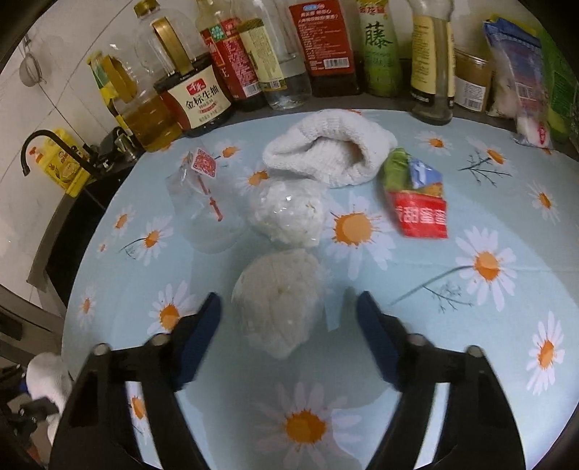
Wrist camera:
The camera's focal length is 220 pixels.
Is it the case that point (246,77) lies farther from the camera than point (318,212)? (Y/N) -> Y
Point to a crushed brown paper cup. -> No crushed brown paper cup in view, so I can't say.
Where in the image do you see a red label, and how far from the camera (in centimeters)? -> (204,163), 14.1cm
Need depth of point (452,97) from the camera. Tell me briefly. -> The z-distance from the camera to point (452,97) is 14.6cm.
